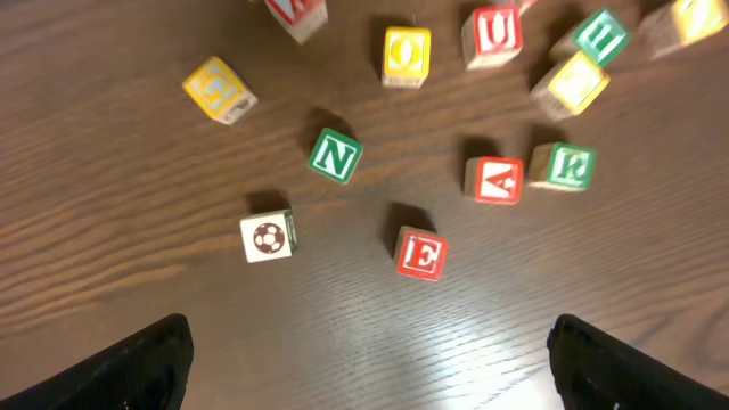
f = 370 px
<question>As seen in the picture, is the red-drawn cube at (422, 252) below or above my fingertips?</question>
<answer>In the picture, the red-drawn cube at (422, 252) is above the fingertips.</answer>
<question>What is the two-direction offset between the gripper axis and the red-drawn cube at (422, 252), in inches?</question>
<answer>You'd move 1.5 inches right and 2.7 inches down.</answer>
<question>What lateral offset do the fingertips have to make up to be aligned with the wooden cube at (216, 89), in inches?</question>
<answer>That's 3.9 inches left.</answer>
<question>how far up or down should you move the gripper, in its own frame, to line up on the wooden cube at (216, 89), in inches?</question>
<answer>Move 1.3 inches up.</answer>
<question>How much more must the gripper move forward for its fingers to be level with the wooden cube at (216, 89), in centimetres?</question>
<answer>About 17.9 centimetres.</answer>
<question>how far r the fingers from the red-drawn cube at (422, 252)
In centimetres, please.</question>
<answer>16.3 centimetres, roughly.</answer>
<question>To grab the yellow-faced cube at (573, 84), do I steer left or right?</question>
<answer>My answer: right.</answer>
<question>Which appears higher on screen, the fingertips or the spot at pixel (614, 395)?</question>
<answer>The fingertips are higher in the 2D image.</answer>
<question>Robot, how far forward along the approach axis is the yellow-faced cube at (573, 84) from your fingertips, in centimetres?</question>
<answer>Close to 18.5 centimetres.</answer>
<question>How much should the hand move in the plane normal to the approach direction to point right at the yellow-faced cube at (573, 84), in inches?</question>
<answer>It's 5.4 inches right and 1.4 inches up.</answer>
